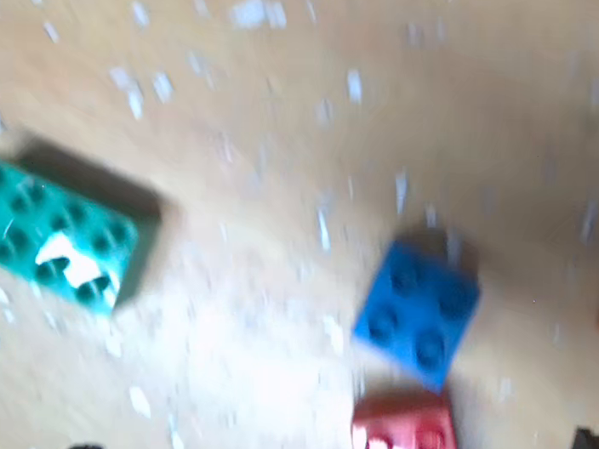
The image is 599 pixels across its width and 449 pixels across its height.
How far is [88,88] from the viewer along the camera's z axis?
0.212m

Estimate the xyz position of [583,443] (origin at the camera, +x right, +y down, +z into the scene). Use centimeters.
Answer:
(4.5, 3.2, 9.3)

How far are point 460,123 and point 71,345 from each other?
0.160 m

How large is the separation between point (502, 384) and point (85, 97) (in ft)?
0.577

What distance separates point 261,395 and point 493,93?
127 mm

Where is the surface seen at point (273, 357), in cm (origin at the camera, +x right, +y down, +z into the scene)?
(-0.8, 4.2, 20.9)

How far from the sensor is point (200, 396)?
21.6 centimetres

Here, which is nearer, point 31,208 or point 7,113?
point 31,208

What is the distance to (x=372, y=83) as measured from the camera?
0.634 ft

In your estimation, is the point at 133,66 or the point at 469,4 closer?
the point at 469,4

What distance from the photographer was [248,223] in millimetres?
206

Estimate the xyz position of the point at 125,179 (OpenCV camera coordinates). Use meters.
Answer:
(-0.063, -0.017, 0.213)

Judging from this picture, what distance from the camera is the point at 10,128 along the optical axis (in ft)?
0.720

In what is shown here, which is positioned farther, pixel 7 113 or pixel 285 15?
pixel 7 113

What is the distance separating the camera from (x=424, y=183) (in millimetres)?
194

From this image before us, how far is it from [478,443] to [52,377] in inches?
6.11

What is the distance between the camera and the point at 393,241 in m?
0.198

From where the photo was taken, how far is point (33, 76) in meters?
0.216

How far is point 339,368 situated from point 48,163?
0.128 metres

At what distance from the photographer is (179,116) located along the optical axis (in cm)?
20.7

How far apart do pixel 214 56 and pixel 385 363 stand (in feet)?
0.385
